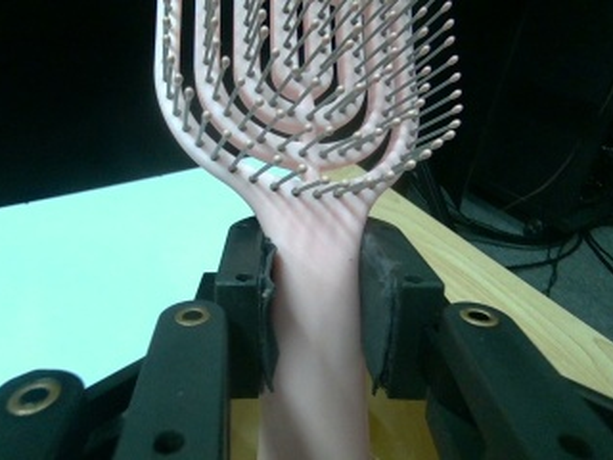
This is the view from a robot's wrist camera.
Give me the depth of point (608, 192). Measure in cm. Point (608, 192) sits about 143.4 cm away.
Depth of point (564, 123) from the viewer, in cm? I'd say 124.3 cm.
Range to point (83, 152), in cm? Estimated at 91.8 cm.
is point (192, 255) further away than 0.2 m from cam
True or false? true
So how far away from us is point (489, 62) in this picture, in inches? It's about 49.3 in away.
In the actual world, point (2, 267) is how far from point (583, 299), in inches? Somewhere around 54.5 in.
